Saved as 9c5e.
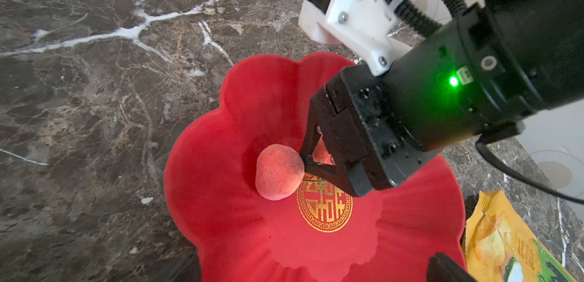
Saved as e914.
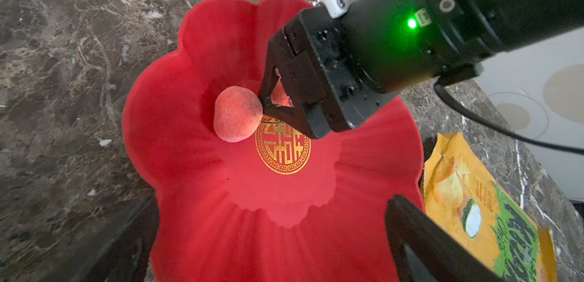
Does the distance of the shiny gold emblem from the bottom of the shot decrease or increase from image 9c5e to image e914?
increase

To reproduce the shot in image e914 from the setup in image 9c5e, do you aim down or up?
down

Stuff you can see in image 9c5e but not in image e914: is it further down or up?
up

